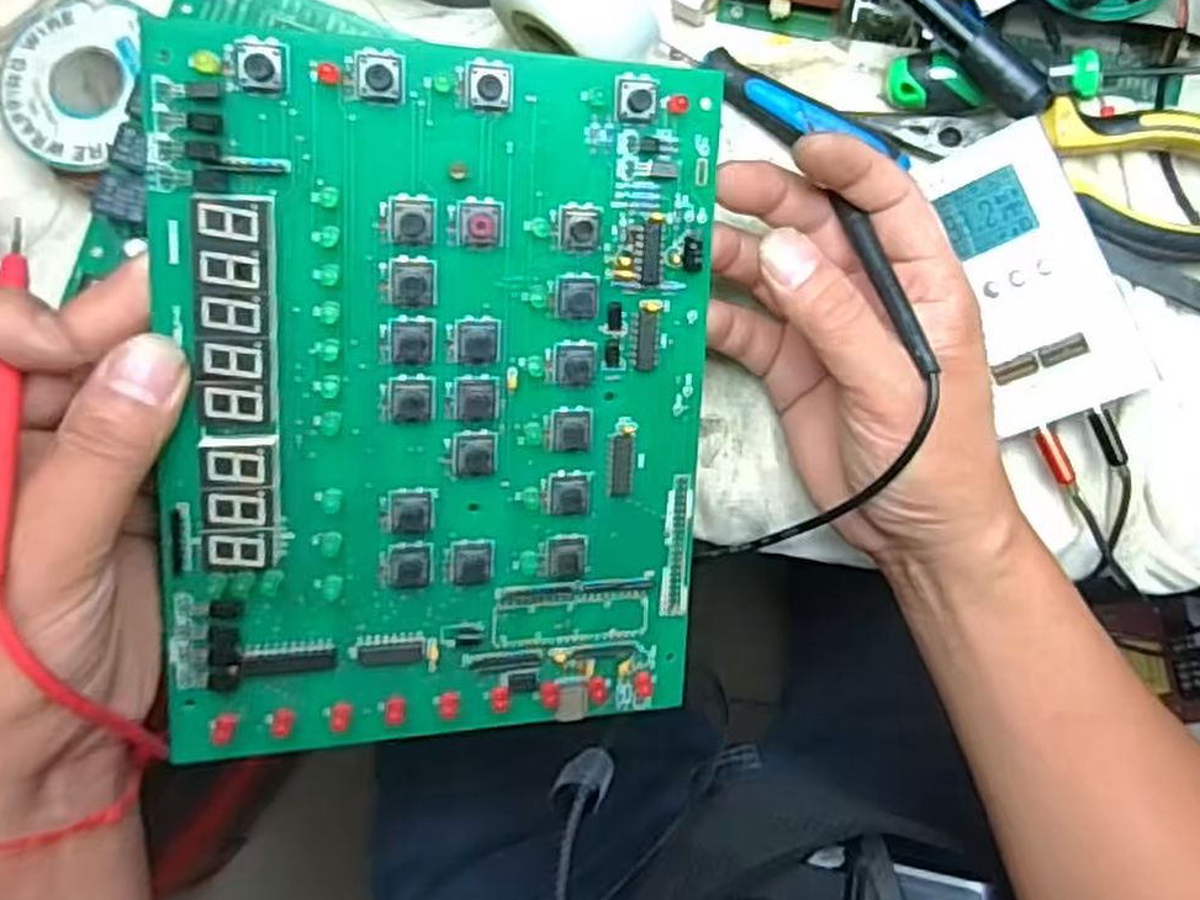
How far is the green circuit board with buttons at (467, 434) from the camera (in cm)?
27.6
